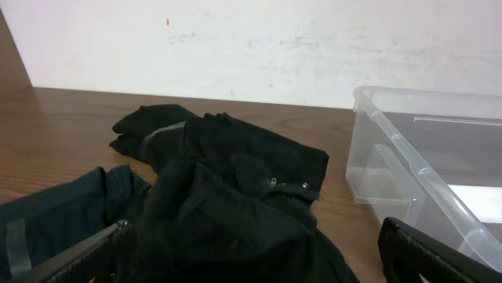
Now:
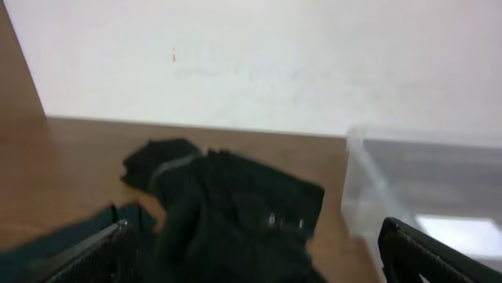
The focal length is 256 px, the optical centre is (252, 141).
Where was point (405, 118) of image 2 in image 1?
[412, 88]
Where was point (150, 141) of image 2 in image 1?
[141, 106]
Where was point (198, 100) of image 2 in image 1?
[194, 68]
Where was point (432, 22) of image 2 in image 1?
out of view
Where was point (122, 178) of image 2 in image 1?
[113, 144]
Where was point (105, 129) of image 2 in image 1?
[96, 99]
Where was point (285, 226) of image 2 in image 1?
[287, 187]
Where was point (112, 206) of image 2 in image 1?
[101, 171]
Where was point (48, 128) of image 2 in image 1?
[35, 99]
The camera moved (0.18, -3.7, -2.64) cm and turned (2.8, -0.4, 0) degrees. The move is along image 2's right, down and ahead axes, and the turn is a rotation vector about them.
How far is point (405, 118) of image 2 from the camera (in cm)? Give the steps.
In image 1: (412, 88)
Lens distortion: small
With the camera's turn undone = (412, 88) rotated by (-2.8, 0.4, 0) degrees = (413, 101)
Parallax in y = 101 - 118 = -17 px
Pixels from centre = 101 - 141 = -40 px
Depth = (focal length · move down - pixels from centre · move ahead) / parallax = (256 · (-3.7) - (-40) · (-2.64)) / (-17) = (-947.2 - 105.6) / (-17) = -1052.8 / (-17) = 61.9 cm
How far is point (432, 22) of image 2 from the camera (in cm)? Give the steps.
In image 1: out of view, so can't triangulate
Estimated depth ≈ 51.7 cm
